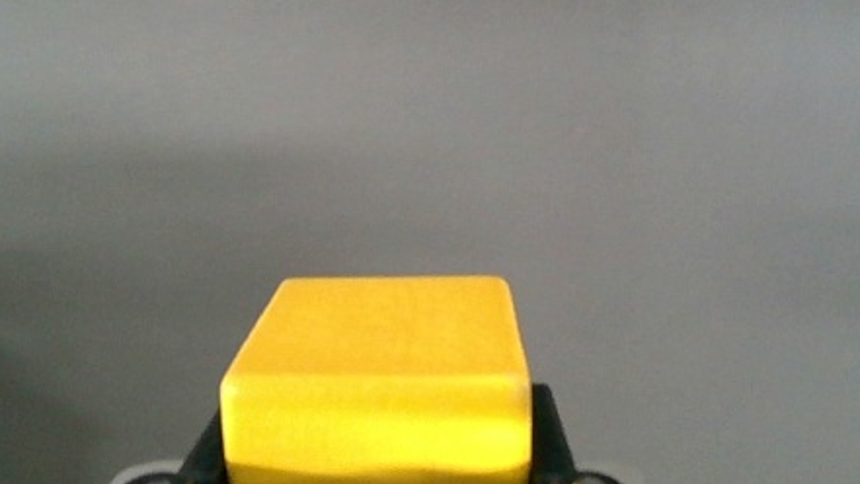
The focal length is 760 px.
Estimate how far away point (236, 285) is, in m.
0.50
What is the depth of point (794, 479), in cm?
48.6
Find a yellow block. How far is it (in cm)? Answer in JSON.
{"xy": [377, 393], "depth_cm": 11.7}
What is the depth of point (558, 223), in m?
0.47
